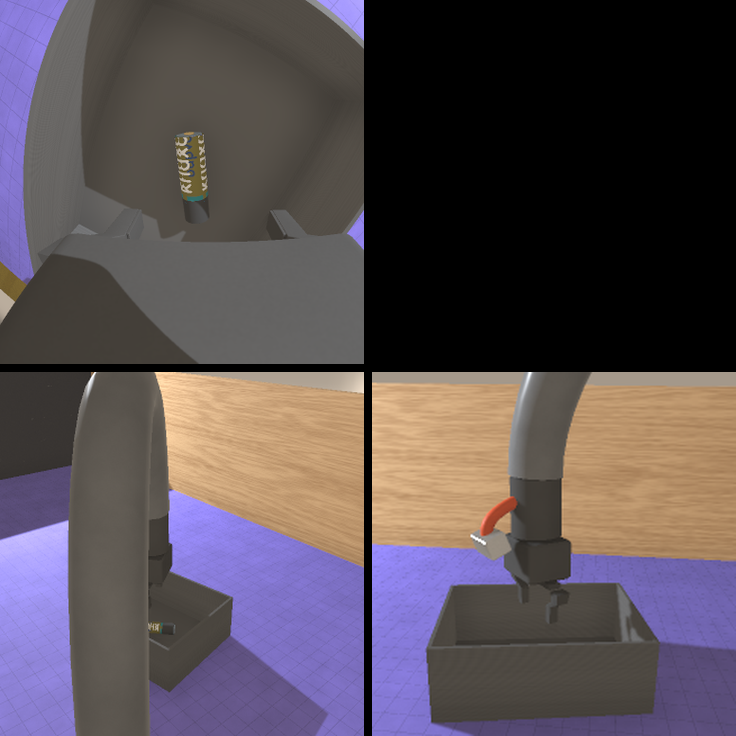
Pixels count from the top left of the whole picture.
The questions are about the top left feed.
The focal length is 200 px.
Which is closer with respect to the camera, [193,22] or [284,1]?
[284,1]

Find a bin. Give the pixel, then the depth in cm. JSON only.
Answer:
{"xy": [223, 81], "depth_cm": 13.4}

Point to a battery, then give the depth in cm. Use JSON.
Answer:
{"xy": [192, 176], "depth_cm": 14.3}

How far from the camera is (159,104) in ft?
0.478

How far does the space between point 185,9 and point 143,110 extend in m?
0.086

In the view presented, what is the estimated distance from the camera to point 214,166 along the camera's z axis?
0.160 metres

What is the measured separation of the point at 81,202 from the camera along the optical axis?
18.9 centimetres

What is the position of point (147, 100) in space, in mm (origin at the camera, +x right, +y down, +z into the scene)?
(-28, -63, 145)

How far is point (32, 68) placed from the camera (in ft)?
0.465

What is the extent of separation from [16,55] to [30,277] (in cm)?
37.0

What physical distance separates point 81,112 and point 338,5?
23.8cm

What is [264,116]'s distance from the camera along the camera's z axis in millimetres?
140

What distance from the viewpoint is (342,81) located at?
88 millimetres

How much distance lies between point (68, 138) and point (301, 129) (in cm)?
17.5

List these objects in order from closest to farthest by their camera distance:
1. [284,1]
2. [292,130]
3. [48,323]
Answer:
[48,323] → [284,1] → [292,130]

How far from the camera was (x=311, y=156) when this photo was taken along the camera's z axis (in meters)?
0.137

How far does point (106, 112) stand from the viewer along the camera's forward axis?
0.498 feet

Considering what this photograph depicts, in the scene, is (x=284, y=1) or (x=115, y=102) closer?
(x=284, y=1)

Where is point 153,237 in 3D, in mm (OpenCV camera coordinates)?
(-29, 56, 195)
